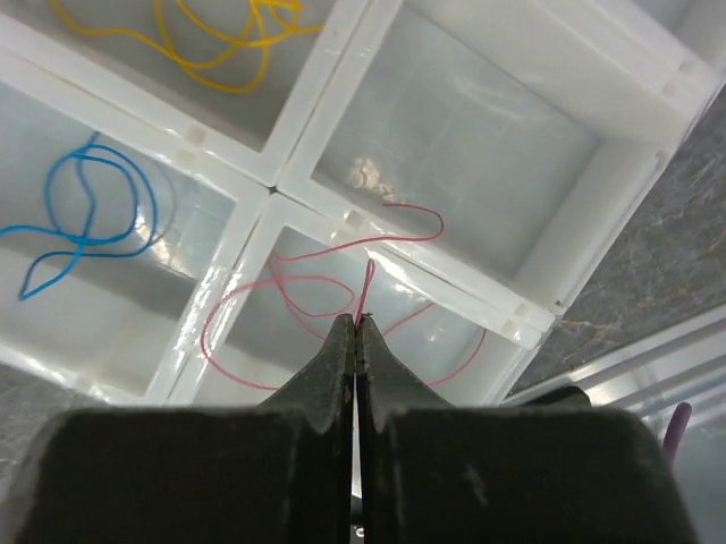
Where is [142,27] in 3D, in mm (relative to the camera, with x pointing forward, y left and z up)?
(221, 110, 123)

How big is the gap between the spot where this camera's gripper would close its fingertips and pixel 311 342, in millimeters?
139

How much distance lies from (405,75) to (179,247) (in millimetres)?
160

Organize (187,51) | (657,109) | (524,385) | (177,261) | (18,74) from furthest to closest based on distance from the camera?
(524,385)
(177,261)
(187,51)
(657,109)
(18,74)

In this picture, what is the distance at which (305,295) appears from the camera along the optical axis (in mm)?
273

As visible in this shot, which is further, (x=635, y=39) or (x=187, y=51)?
(x=187, y=51)

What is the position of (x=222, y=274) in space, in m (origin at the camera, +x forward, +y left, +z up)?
(0.185, 0.058, -0.001)

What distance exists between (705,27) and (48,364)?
0.360 m

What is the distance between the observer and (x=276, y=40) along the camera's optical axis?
0.229 meters

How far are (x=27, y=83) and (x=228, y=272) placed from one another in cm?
9.8

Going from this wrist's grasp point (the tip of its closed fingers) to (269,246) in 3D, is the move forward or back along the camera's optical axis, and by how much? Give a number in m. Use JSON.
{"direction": "forward", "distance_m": 0.035}

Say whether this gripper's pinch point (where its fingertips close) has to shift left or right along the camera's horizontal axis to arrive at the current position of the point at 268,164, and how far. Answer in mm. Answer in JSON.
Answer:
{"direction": "left", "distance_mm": 34}

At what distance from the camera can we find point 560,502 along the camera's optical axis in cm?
3.0

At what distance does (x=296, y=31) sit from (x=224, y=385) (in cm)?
19.4

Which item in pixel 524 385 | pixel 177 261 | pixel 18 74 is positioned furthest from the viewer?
pixel 524 385

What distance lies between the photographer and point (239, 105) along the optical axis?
0.236 m

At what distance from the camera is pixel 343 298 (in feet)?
0.906

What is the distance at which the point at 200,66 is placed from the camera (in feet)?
0.732

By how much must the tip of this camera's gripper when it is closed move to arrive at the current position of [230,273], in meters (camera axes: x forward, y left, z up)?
(0.037, 0.052, 0.018)

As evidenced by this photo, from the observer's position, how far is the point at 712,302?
30.8 cm

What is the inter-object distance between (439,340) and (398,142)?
0.129 meters

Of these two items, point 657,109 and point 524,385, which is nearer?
point 657,109

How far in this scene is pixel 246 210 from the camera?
7.02 inches

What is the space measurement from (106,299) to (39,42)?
13.9 cm

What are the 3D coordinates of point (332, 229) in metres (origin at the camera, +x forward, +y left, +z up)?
(0.185, 0.012, 0.018)

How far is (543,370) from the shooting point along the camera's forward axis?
309mm

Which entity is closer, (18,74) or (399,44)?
(18,74)
